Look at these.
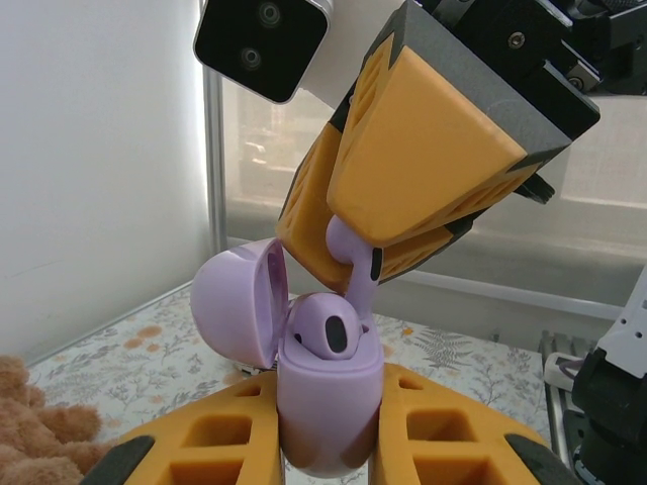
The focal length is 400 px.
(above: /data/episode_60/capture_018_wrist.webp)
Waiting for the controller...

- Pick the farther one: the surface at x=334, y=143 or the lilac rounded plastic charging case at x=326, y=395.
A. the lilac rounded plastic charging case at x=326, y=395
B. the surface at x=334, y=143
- B.
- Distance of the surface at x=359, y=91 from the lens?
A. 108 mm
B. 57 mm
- A.
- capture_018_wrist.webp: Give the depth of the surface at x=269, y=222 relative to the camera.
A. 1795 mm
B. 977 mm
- B.
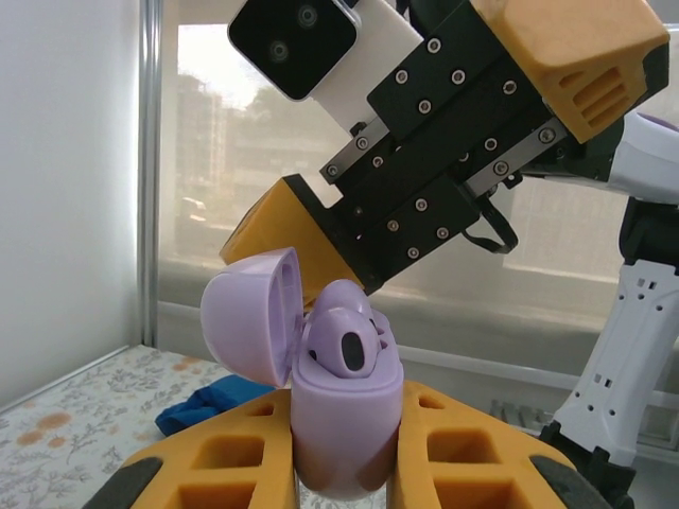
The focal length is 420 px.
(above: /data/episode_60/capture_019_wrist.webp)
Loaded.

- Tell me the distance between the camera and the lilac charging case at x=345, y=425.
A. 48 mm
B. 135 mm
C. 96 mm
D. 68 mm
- D.
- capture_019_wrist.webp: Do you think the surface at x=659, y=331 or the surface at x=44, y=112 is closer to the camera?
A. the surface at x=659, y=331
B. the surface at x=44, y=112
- A.
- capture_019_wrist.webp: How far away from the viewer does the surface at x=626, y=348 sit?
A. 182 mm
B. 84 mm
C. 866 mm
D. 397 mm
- D.
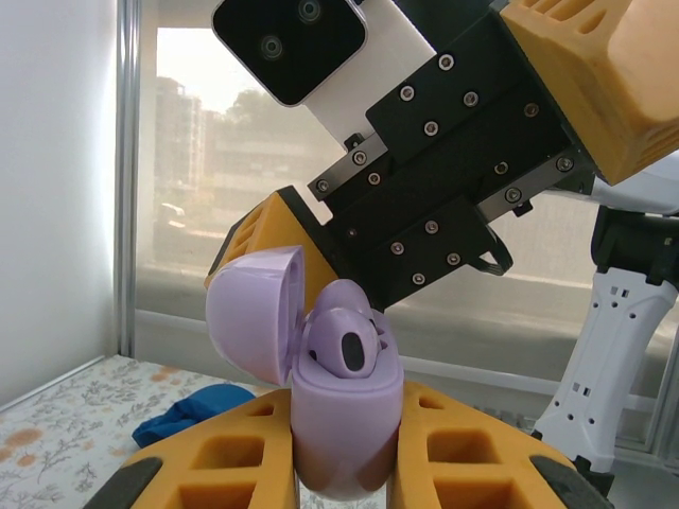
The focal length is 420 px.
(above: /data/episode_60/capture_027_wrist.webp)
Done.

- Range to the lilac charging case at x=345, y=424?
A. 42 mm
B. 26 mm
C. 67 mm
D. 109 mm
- C.
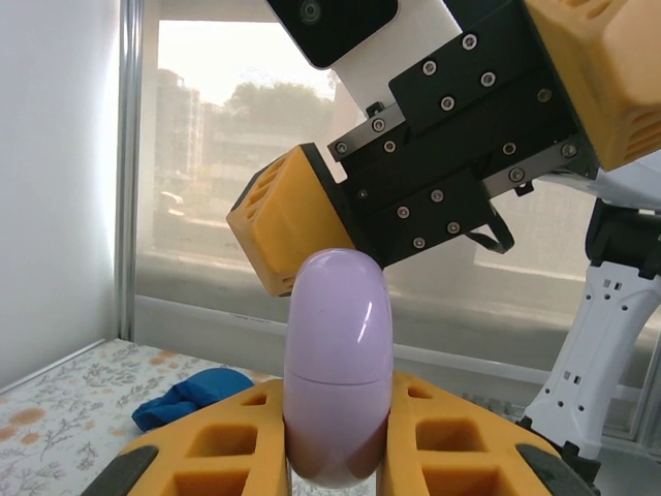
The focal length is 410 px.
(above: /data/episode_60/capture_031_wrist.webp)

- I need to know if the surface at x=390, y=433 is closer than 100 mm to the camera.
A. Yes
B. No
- A.
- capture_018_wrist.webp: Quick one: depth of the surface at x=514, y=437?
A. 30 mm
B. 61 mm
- B.
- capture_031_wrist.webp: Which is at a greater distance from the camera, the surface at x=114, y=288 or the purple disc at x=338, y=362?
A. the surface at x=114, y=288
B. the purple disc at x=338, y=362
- A.
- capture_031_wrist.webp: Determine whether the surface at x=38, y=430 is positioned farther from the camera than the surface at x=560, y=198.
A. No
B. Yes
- A.
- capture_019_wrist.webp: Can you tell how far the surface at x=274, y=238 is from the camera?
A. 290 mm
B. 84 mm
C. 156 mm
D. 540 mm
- C.
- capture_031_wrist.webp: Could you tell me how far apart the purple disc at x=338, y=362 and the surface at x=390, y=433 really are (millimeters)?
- 15 mm
